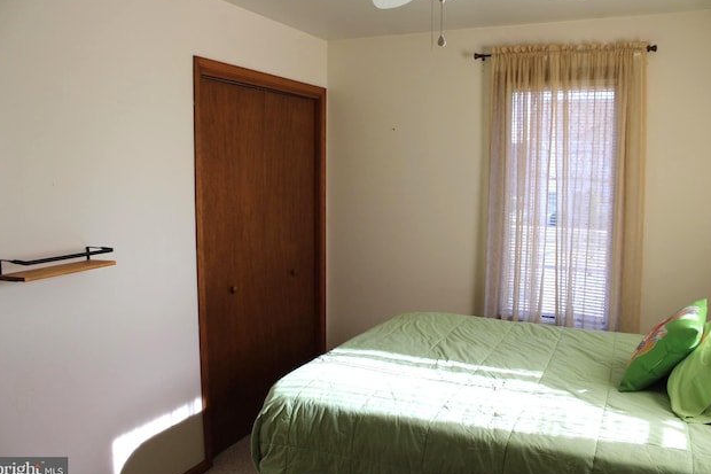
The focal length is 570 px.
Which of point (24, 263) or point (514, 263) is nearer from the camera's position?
point (24, 263)

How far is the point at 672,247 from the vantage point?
3.27 metres

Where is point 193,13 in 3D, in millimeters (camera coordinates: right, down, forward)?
(-793, -1093, 2795)

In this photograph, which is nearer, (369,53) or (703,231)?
(703,231)

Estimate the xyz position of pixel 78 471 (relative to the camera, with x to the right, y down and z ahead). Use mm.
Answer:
(-1112, 940, 2293)

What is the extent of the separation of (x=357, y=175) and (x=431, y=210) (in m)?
0.59

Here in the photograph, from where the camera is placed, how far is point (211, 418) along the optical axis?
3103mm

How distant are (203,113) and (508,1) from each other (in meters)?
1.70

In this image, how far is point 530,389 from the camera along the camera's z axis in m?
2.21

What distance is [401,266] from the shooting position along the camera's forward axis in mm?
3927

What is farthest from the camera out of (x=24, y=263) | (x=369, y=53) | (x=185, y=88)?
(x=369, y=53)

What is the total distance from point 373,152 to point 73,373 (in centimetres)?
236

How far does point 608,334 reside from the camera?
289 centimetres

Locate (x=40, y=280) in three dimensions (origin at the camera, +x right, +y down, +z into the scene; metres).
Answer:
(-1.16, 0.16, 2.11)

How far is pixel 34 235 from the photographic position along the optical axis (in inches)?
82.6

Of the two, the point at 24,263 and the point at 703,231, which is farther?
the point at 703,231

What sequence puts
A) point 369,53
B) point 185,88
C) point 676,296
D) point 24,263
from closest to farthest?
point 24,263 < point 185,88 < point 676,296 < point 369,53

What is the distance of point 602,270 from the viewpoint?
3.37 meters

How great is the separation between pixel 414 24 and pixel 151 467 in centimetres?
285

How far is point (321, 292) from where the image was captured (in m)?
4.09

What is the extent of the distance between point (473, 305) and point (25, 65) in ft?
9.19

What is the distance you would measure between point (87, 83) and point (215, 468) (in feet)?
6.63

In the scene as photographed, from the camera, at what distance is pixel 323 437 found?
2.05 m
